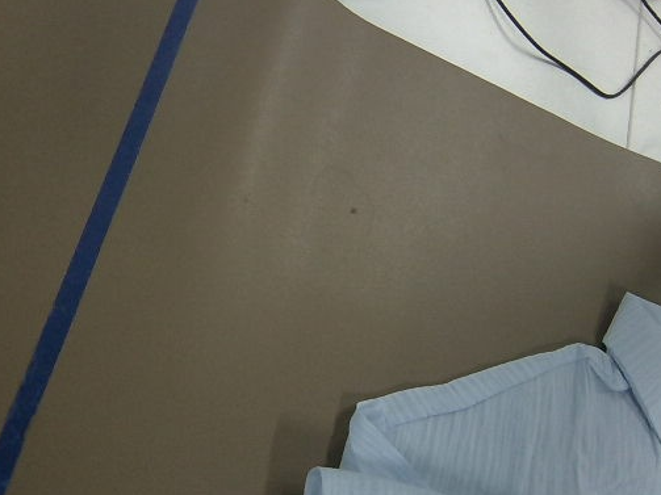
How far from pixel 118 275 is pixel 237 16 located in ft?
0.51

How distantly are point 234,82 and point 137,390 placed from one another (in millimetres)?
162

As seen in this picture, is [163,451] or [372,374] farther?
[372,374]

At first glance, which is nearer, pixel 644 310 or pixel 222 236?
pixel 222 236

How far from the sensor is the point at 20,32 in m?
0.28

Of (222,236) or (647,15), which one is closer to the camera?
(222,236)

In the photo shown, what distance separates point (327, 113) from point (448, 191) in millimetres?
84

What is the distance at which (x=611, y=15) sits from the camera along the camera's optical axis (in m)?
0.61

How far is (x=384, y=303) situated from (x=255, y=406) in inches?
3.42

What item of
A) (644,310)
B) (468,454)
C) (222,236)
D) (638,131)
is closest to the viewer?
(222,236)

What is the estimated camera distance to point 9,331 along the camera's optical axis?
0.25m

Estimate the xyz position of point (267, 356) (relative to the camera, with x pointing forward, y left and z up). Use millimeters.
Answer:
(296, 31, -53)

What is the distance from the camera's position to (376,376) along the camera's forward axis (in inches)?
12.48

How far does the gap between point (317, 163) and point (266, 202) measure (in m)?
0.04

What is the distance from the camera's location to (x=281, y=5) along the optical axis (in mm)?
338

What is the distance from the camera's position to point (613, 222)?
0.41 meters

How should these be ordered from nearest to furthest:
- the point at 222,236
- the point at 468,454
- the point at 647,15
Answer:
the point at 222,236, the point at 468,454, the point at 647,15

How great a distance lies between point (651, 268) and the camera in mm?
410

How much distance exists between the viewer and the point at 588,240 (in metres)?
0.39

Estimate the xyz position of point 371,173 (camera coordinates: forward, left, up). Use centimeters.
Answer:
(34.0, -2.3, 4.1)

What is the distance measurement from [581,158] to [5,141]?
33.8 cm

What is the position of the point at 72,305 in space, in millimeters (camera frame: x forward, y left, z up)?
(266, 114, -26)

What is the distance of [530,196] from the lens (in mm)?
382
